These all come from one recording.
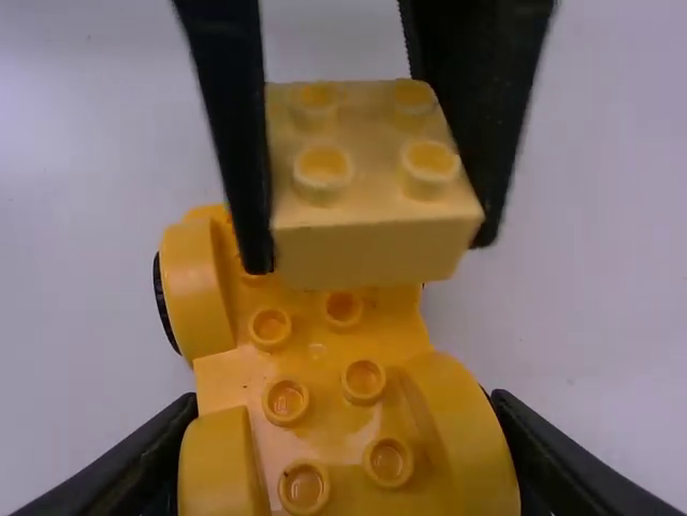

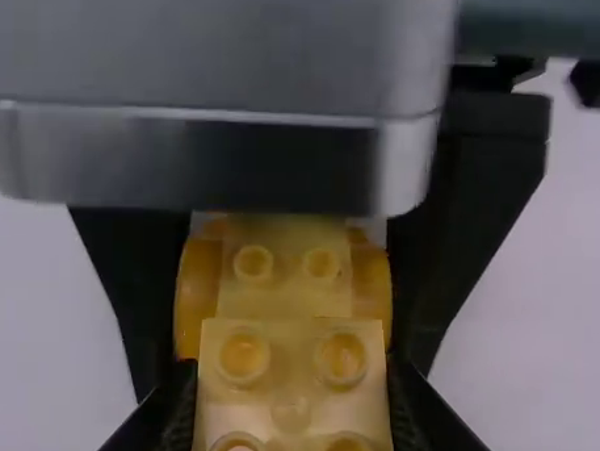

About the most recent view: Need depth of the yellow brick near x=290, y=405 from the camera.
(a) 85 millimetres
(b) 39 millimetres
a
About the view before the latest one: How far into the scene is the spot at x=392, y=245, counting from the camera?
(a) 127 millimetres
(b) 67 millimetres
b
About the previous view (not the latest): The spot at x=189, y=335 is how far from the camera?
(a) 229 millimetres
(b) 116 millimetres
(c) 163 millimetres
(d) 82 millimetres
d
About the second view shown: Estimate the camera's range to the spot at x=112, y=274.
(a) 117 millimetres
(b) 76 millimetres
a
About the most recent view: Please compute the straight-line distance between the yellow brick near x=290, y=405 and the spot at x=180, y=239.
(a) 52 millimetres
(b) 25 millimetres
a
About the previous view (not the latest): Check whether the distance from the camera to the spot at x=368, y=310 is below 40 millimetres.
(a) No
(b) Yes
a
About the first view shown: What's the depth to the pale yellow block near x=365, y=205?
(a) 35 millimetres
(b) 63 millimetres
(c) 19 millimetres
b
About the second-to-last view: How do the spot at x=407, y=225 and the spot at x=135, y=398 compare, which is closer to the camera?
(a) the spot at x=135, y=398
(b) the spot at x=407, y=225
b
